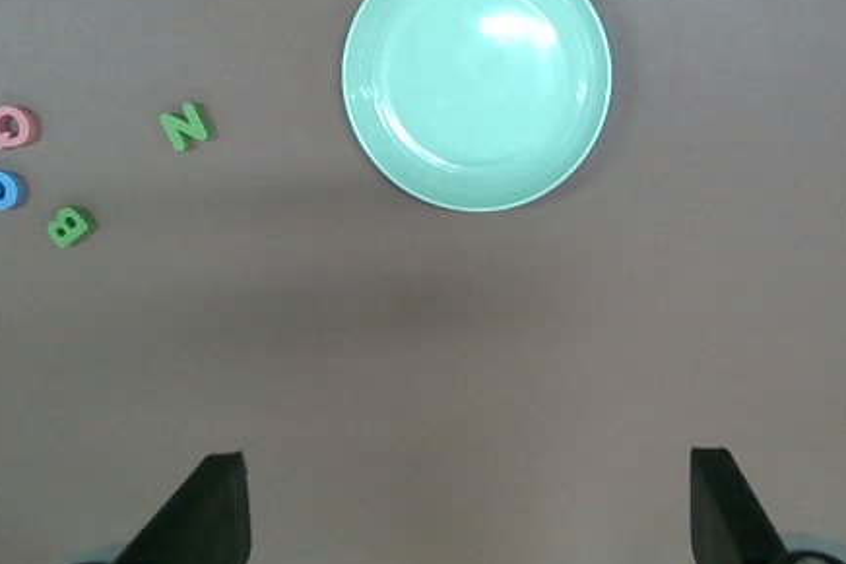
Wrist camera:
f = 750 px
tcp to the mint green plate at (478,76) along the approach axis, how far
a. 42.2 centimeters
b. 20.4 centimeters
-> a
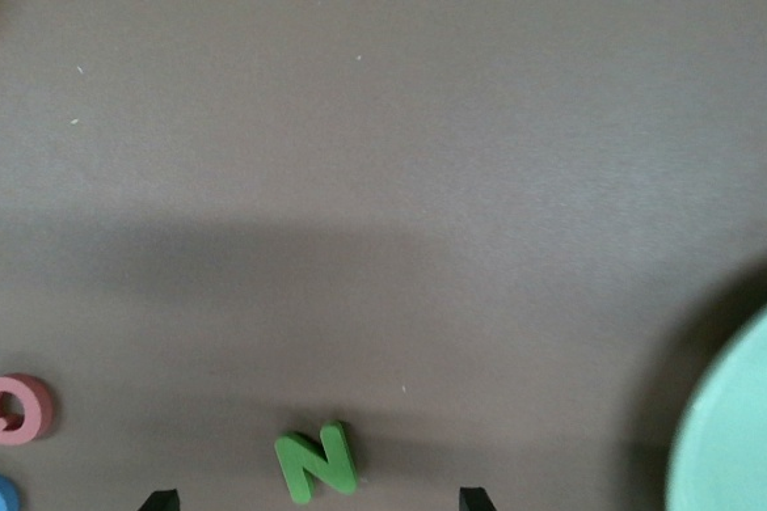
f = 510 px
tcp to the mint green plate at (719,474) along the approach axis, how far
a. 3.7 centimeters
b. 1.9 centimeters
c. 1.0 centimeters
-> a
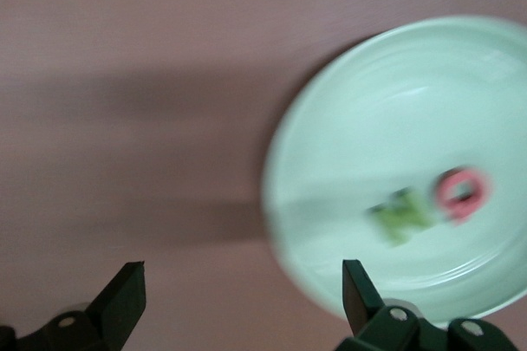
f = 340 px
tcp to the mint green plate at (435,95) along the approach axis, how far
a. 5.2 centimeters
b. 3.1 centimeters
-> a
